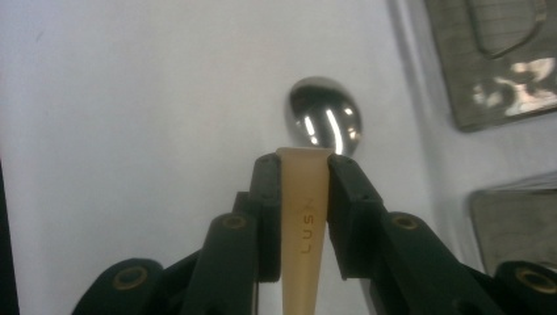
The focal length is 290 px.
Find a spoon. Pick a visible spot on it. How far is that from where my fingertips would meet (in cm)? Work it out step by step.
Where the fingertips would meet: at (300, 174), depth ≈ 11.2 cm
Spoon: at (325, 121), depth ≈ 16.3 cm
Forward = object depth − fingertip depth = 16.3 − 11.2 = 5.1 cm
Right of the fingertips ≈ 1.8 cm
Down from the fingertips ≈ -2.7 cm
Total distance = √(forward² + right² + down²) = √(5.1² + 1.8² + (-2.7)²) = 6.0 cm
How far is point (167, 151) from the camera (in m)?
0.148
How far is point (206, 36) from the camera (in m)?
0.158
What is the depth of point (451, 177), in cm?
17.4
